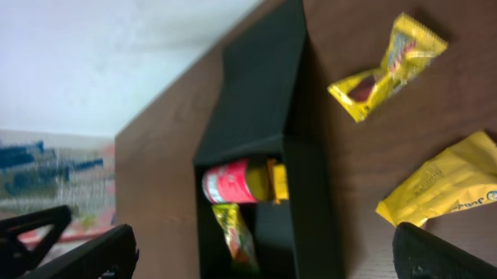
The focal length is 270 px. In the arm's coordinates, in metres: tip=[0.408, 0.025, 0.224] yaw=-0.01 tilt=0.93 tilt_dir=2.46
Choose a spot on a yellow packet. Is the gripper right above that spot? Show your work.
Yellow packet: at (470, 177)
Spot straight below the gripper: (425, 203)
Gap right in the picture ≈ 0.032 m
Gap up in the picture ≈ 0.022 m
Picture right, in the arm's axes = (cos(yaw), sin(yaw)) = (cos(-0.01), sin(-0.01)) = (1.000, -0.010)
Picture up, in the arm's axes = (-sin(yaw), cos(yaw)) = (0.010, 1.000)
Move = gap right × picture right + gap up × picture up = 0.032 × (1.000, -0.010) + 0.022 × (0.010, 1.000) = (0.032, 0.022) m
Goal = tip + move = (0.408, 0.025) + (0.032, 0.022) = (0.440, 0.047) m
Distance to move = √(0.032² + 0.022²) = 0.039 m
Lined up (within 0.02 m)? 0.039 ≥ 0.02, so no
